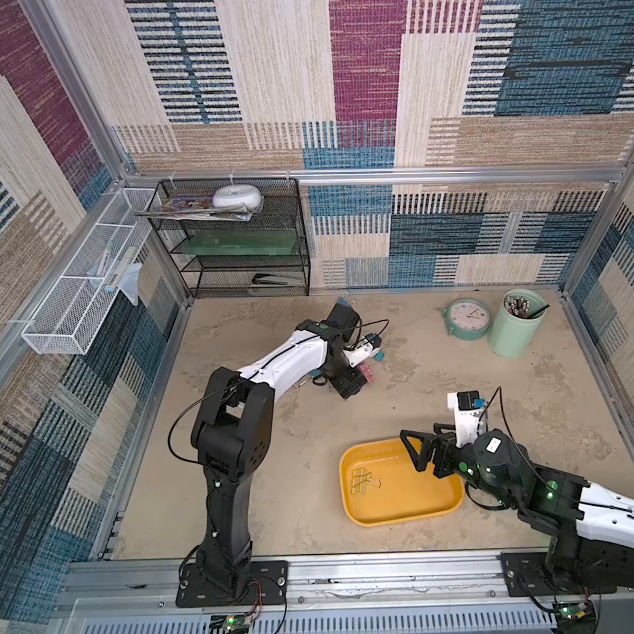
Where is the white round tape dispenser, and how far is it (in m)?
(232, 197), 0.910 m
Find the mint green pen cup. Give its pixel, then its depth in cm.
(512, 336), 103.3 cm
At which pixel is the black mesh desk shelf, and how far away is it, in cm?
(244, 238), 109.3 cm
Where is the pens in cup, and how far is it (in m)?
(520, 307), 0.951 m
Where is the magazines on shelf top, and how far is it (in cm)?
(196, 207), 93.3 cm
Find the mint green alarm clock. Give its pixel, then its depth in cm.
(464, 319), 112.5 cm
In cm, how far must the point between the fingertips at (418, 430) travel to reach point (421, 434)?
9.0
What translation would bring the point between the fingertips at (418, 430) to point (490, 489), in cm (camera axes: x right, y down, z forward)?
9.1, 5.4, -14.4
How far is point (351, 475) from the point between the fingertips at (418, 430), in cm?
21.3
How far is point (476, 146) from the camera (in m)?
0.926
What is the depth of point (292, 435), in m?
0.939
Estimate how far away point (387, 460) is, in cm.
89.3
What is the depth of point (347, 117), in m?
0.864
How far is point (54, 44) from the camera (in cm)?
72.6
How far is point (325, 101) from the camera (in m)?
0.837
